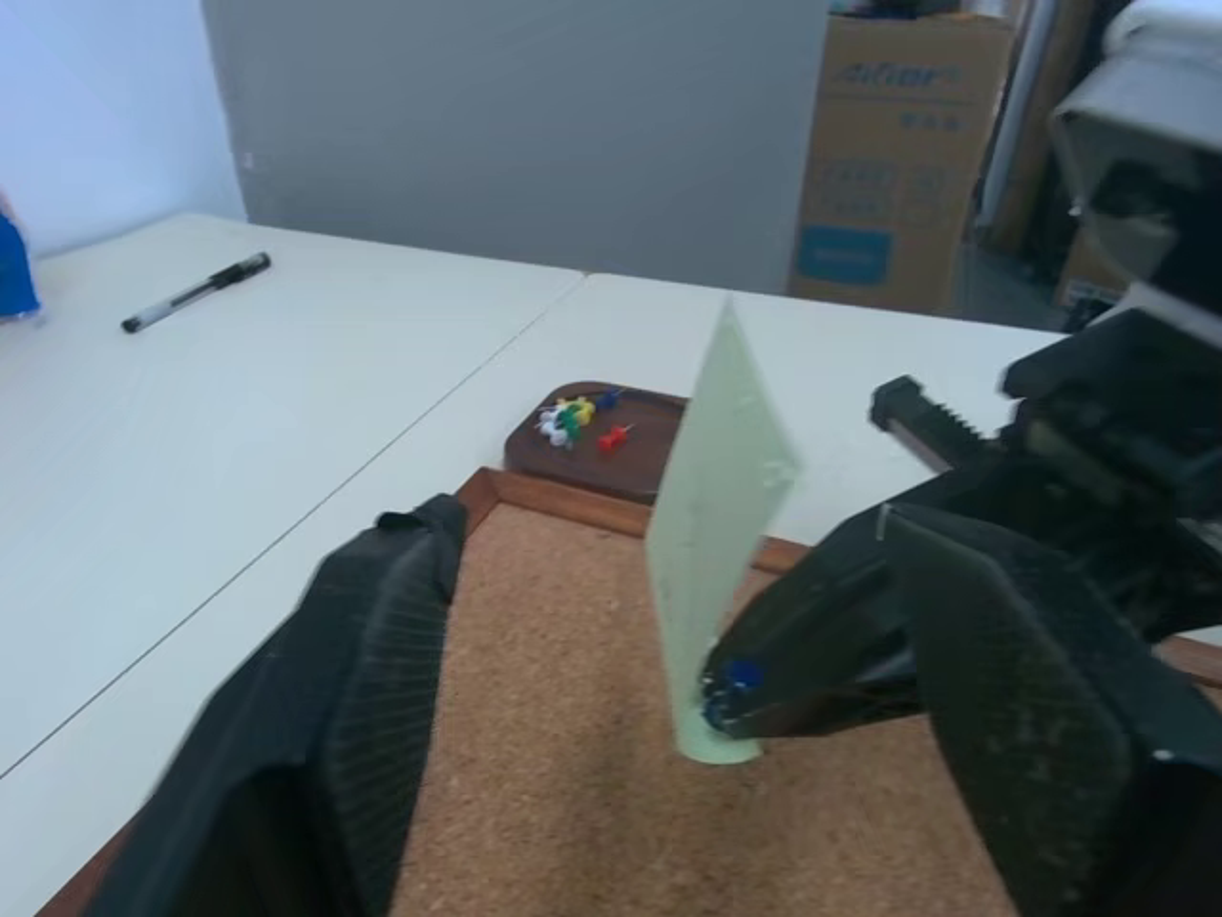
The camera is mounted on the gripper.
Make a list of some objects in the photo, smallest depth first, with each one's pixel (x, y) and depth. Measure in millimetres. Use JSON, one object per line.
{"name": "brown tray", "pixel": [556, 784], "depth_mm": 191}
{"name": "brown tray", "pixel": [634, 472], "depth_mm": 318}
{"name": "blue object", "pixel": [18, 297], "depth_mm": 460}
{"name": "black pen", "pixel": [258, 262], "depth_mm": 554}

